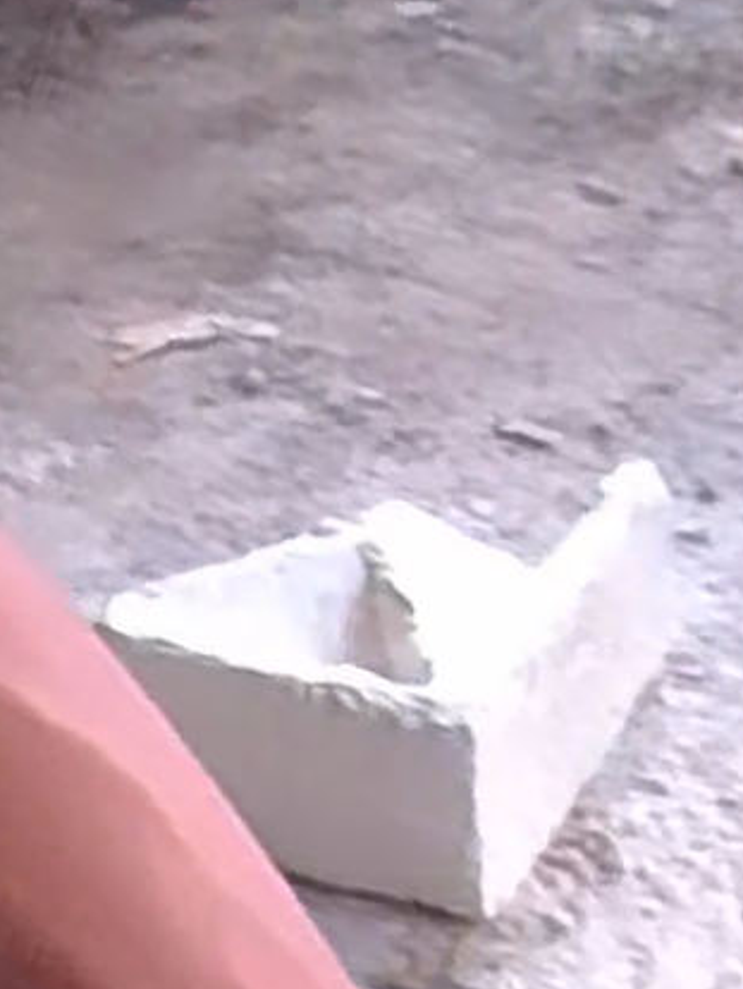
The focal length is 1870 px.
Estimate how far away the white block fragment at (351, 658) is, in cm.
78.6
